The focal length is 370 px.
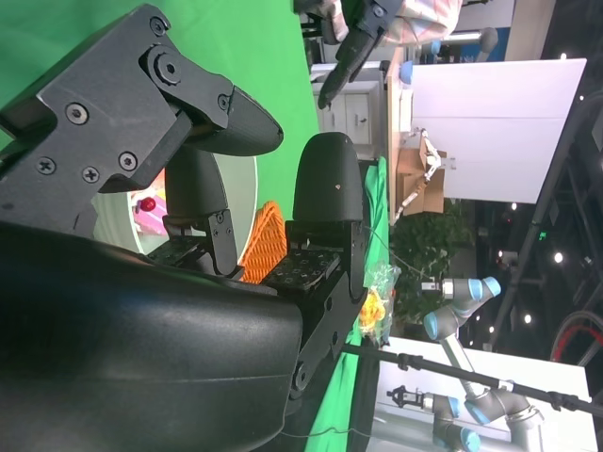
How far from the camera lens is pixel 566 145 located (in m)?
3.944

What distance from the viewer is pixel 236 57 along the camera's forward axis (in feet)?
1.801

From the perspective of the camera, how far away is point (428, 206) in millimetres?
2479

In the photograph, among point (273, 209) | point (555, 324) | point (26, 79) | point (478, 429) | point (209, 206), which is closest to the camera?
point (209, 206)

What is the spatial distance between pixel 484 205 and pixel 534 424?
13.627 ft

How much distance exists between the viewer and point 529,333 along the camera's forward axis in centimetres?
518.0

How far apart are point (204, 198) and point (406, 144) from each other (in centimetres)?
237.2

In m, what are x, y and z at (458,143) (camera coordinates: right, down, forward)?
(1.006, -0.538, 2.411)

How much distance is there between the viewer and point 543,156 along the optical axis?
2338mm

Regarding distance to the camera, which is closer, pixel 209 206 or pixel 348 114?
pixel 209 206

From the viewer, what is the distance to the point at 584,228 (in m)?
3.953

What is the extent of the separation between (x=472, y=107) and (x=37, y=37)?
2.391 m

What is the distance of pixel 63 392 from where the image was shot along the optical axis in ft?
0.205

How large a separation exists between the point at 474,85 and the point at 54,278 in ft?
8.170

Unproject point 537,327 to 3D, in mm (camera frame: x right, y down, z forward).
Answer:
(3315, 1467, 5196)

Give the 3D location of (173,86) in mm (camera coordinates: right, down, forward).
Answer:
(-41, -43, 112)

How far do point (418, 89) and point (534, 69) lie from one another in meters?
0.628

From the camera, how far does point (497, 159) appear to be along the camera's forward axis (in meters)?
2.420

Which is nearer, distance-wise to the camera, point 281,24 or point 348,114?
point 281,24

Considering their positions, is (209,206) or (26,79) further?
(26,79)

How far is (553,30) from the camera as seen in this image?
13.913 feet

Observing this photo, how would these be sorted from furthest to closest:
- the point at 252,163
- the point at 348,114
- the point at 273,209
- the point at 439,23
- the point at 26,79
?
the point at 348,114, the point at 439,23, the point at 273,209, the point at 252,163, the point at 26,79

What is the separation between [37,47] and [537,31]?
541.7cm
